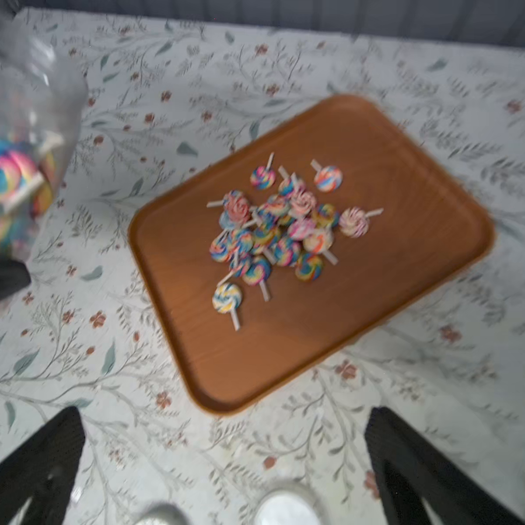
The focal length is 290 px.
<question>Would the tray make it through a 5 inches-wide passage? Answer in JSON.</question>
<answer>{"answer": false}</answer>
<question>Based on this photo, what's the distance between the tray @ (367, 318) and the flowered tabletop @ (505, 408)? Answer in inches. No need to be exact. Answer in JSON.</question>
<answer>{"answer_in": 4}</answer>
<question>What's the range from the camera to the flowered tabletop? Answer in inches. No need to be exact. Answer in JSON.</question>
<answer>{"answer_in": 9}</answer>
